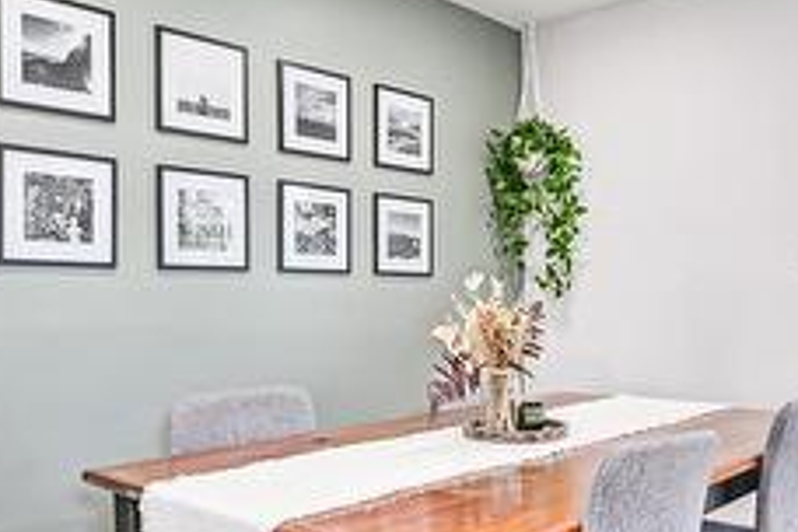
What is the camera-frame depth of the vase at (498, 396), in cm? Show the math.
Edge pixels: (501, 367), (500, 434)
Physical size parallel to the image plane ≈ 18.8 cm
Size in the image = √((501 − 500)² + (434 − 367)²) = 67 px
Focal length ≈ 840 px
Depth = focal length × physical size / size in the image = 840 × 18.8 / 67 = 235.7 cm
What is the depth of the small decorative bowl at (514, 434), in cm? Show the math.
Edge pixels: (465, 434), (567, 431)
Physical size parallel to the image plane ≈ 28.8 cm
Size in the image = √((567 − 465)² + (434 − 431)²) = 102 px
Depth = focal length × physical size / size in the image = 840 × 28.8 / 102 = 237.2 cm
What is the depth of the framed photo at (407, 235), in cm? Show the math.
Edge pixels: (404, 195), (404, 276)
Physical size parallel to the image plane ≈ 35.1 cm
Size in the image = 276 − 195 = 81 px
Depth = focal length × physical size / size in the image = 840 × 35.1 / 81 = 364.0 cm
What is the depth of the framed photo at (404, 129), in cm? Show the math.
Edge pixels: (404, 88), (404, 171)
Physical size parallel to the image plane ≈ 35.7 cm
Size in the image = 171 − 88 = 83 px
Depth = focal length × physical size / size in the image = 840 × 35.7 / 83 = 361.3 cm
